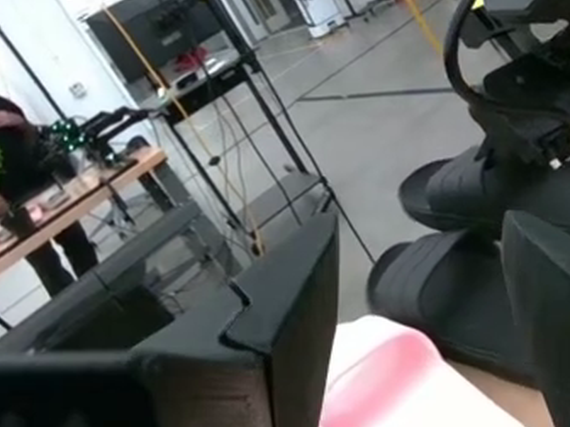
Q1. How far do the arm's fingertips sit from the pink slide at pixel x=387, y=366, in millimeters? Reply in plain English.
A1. The pink slide at pixel x=387, y=366 sits 302mm from the gripper's fingertips.

